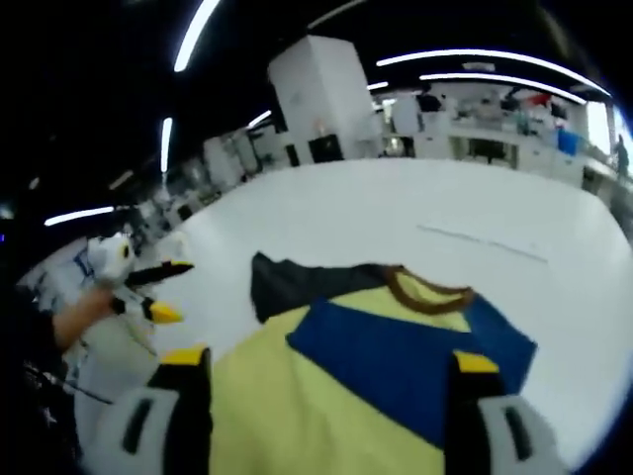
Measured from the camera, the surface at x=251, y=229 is 66.5 cm away.
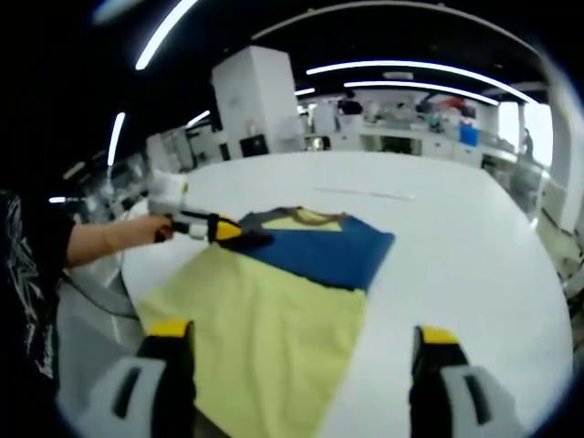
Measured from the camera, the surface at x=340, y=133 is 216.4 cm away.
